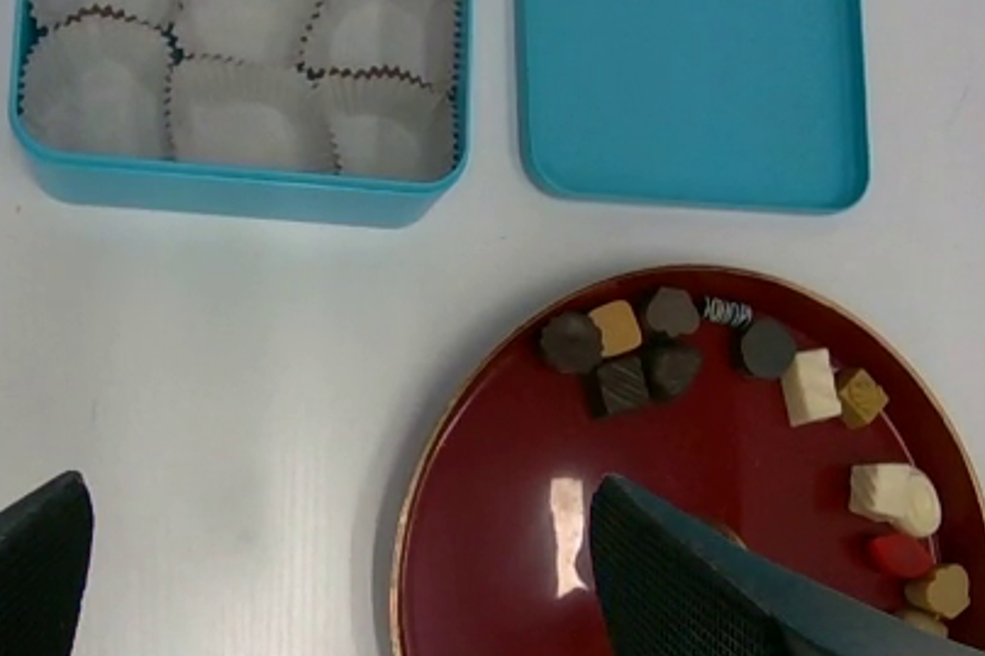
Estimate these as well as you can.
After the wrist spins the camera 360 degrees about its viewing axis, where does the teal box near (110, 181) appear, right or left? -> left
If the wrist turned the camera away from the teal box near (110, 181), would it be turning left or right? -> right
